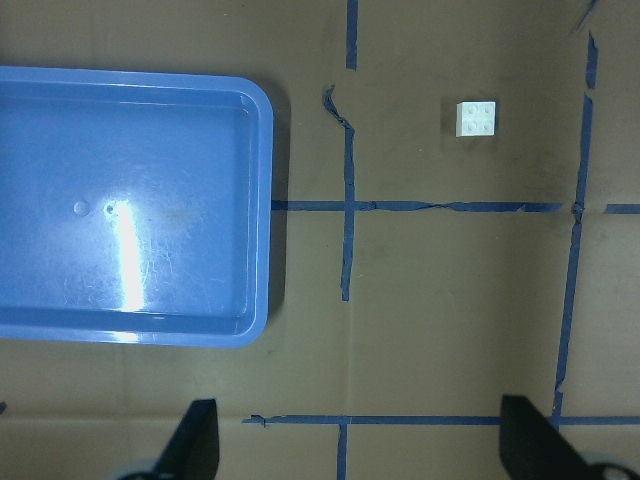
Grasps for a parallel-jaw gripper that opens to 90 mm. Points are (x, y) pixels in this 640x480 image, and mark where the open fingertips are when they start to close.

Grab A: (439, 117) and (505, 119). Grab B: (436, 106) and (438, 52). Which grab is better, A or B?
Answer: A

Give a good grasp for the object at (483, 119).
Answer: [[445, 120], [500, 119]]

